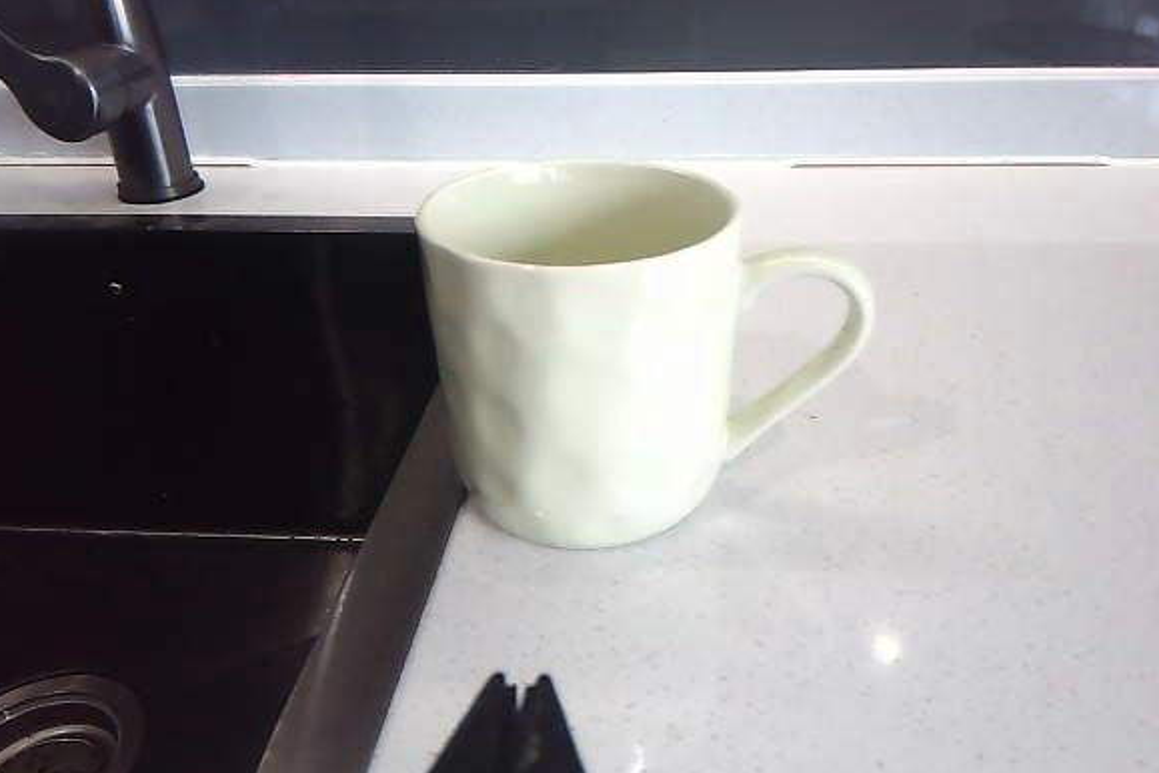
Looking at the cream-yellow mug, how wide is it? Use inches.
=> about 5.0 inches
Tell me the distance between the camera and the cream-yellow mug. Use inches.
=> about 9.1 inches
I'm wondering how far the cream-yellow mug located at column 585, row 353 is from the faucet located at column 127, row 73. Use inches.
=> about 16.0 inches
distance from camera to the faucet? Use inches.
=> about 19.8 inches
